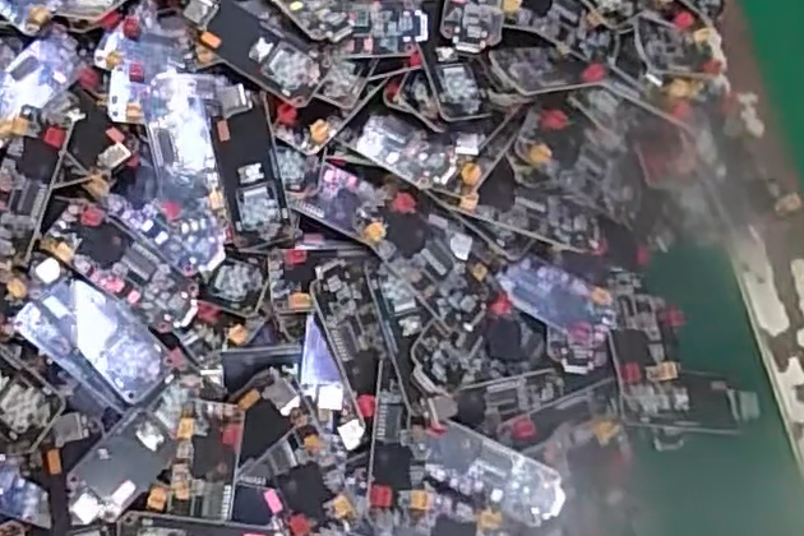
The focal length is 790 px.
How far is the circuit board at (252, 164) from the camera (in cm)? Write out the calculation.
Endpoints: (234, 112), (266, 247)
True size ≈ 4.4 cm
Size in the image = sqrt((266 - 234)^2 + (247 - 112)^2) = 139 px
Depth = focal length * true size / size in the image = 790 * 4.4 / 139 = 25.0 cm
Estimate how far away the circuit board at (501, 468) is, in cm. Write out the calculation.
Endpoints: (422, 440), (563, 507)
True size ≈ 4.8 cm
Size in the image = sqrt((563 - 422)^2 + (507 - 440)^2) = 156 px
Depth = focal length * true size / size in the image = 790 * 4.8 / 156 = 24.3 cm
